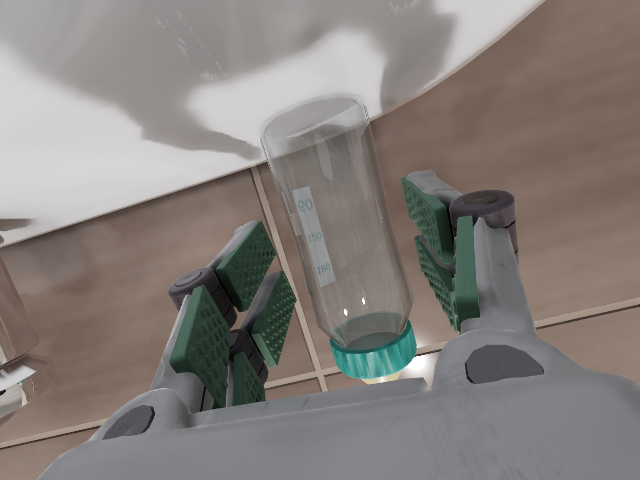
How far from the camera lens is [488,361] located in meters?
0.035

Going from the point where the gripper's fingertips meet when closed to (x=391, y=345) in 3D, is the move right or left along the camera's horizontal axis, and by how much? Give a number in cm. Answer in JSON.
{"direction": "right", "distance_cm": 2.3}

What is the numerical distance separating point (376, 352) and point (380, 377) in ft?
0.042

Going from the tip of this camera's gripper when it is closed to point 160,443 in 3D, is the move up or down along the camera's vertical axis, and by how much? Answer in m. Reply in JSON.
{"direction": "down", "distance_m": 0.019}

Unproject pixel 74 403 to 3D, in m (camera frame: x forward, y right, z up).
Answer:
(0.239, -0.208, -0.139)

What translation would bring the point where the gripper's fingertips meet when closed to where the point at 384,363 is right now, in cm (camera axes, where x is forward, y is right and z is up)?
(0.2, 1.9, -4.8)

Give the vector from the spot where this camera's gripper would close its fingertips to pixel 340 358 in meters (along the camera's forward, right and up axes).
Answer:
(0.013, 0.000, -0.051)

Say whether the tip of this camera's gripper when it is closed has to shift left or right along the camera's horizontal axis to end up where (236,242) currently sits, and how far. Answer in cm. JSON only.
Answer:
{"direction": "left", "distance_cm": 4.5}

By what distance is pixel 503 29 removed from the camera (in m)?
0.086

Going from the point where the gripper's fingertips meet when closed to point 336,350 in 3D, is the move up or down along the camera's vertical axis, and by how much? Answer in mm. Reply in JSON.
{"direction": "down", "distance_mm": 47}

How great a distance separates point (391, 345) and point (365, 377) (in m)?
0.020

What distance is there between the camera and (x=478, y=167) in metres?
0.186

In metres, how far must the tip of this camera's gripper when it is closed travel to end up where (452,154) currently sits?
0.116

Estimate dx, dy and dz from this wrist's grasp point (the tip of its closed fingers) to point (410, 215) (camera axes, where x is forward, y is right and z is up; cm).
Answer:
(0.1, 3.1, 2.0)

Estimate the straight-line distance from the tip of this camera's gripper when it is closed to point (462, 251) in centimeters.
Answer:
7.1

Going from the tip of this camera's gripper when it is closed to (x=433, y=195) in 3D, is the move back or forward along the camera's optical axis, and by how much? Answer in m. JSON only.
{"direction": "back", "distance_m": 0.034}

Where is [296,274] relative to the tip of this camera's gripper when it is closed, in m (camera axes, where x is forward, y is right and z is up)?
(0.078, -0.028, -0.017)

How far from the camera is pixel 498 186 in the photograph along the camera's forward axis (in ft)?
0.614

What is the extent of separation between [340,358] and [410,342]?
0.036 m

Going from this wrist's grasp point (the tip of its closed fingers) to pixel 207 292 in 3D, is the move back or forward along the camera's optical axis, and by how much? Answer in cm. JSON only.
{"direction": "back", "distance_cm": 3.8}
